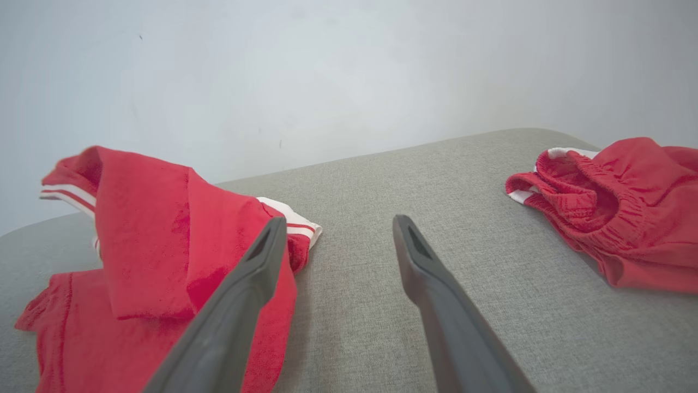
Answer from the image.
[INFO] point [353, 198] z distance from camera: 0.305 m
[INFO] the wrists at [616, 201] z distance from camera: 0.187 m
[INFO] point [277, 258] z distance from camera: 0.096 m
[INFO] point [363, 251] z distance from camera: 0.233 m
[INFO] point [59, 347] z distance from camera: 0.177 m
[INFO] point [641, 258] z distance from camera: 0.166 m
